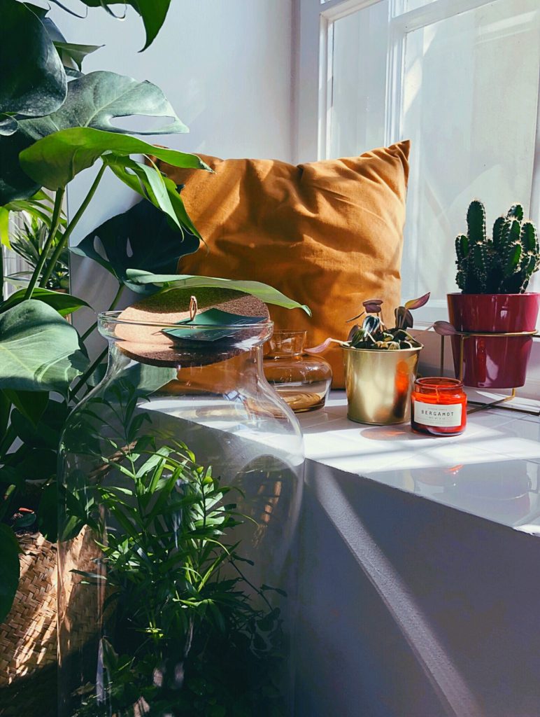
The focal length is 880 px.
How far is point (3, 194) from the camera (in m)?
1.172
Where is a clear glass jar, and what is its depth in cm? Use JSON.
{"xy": [296, 371], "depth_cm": 139.3}
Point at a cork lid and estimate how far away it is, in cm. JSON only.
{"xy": [183, 332], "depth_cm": 107.0}
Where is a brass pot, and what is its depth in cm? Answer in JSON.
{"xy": [380, 384], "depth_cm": 132.1}
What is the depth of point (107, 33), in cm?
159.7
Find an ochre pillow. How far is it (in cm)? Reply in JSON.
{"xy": [303, 233], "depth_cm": 151.2}
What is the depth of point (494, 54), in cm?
156.9
